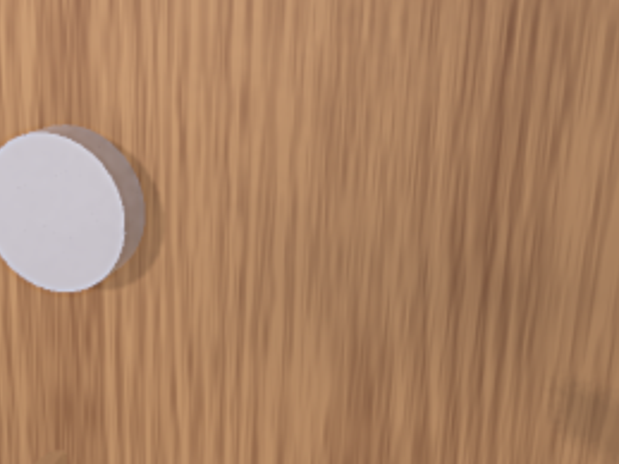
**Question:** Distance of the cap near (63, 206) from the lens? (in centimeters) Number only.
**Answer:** 24.3

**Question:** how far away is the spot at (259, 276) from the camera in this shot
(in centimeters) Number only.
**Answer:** 24.1

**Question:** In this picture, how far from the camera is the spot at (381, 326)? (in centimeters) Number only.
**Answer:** 23.3

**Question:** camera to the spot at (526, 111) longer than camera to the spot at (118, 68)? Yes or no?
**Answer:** no

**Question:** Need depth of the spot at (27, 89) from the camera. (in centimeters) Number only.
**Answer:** 24.7

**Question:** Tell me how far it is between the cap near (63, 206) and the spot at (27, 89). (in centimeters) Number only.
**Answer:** 4.0

